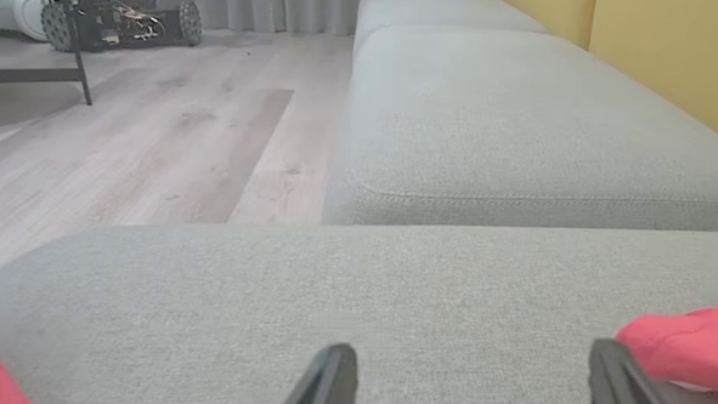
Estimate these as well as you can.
Q1. Which one is more in the foreground, pixel (269, 249) or pixel (446, 286)?
A1. pixel (446, 286)

Q2. Is pixel (123, 43) in excess of 1000 millimeters from the lens? True or false?
A2. True.

Q3. the camera and pixel (674, 64) less than 3000 millimeters apart? True or false?
A3. True.

Q4. Is pixel (497, 336) more than 130 millimeters from where the picture was taken? True or false?
A4. True.

Q5. the depth at pixel (448, 256) (mm)? Digits only.
A5. 412

Q6. Say the depth of pixel (271, 1). Use mm. Digits only.
A6. 3746

